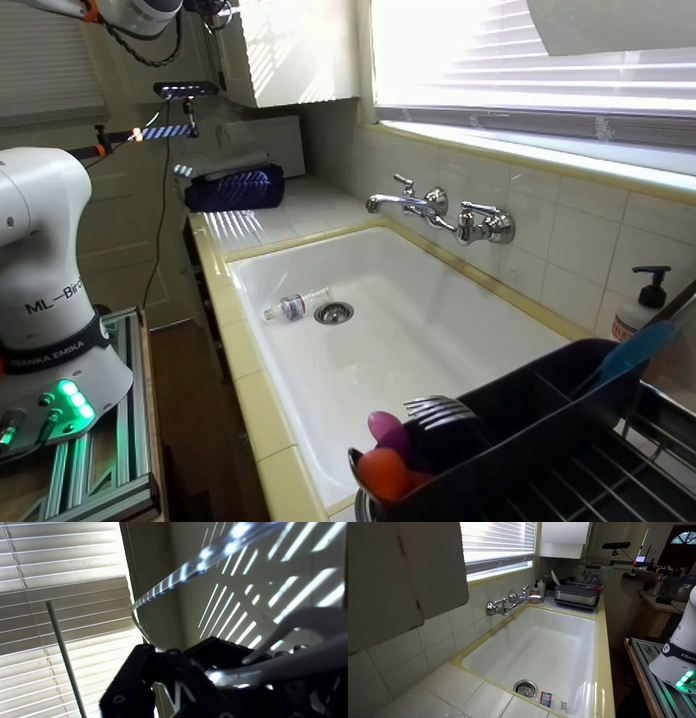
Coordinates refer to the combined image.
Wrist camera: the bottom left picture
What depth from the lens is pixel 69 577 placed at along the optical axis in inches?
15.05

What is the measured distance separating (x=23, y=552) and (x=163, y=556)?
0.253m

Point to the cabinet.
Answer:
[245, 590]

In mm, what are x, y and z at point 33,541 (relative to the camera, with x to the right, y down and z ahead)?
(-253, -142, 356)

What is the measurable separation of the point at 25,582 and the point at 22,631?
8.8 centimetres

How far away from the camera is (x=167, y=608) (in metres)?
0.445

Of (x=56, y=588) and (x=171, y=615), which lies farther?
(x=171, y=615)

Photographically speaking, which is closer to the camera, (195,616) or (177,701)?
(177,701)

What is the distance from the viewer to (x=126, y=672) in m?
0.101

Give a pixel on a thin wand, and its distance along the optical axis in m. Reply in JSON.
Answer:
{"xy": [65, 658], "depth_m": 0.355}

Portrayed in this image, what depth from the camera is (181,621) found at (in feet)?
1.512

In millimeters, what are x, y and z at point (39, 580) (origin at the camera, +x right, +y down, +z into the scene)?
(-248, -75, 366)

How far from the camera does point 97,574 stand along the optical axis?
1.311 ft

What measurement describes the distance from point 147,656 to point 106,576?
0.336 m

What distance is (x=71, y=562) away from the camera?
0.381m

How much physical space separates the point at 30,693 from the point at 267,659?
17.73 inches

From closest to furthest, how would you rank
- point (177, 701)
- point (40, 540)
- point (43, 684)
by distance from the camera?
point (177, 701), point (40, 540), point (43, 684)

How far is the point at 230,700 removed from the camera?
0.079 metres

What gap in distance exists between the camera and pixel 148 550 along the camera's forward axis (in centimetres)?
40.9
